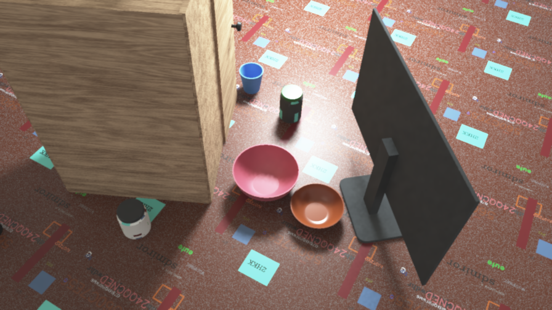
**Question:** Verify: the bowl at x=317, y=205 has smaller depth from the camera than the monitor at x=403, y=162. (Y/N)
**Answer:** N

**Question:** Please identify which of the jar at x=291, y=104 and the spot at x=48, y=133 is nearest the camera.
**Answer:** spot at x=48, y=133

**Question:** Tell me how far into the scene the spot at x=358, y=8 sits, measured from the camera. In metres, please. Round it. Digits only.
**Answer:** 2.0

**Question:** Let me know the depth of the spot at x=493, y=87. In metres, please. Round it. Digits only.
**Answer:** 1.7

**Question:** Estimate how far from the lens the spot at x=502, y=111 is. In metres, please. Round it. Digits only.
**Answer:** 1.7

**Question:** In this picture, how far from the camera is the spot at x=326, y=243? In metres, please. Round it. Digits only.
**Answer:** 1.3

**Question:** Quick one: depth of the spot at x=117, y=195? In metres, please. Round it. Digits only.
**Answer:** 1.4

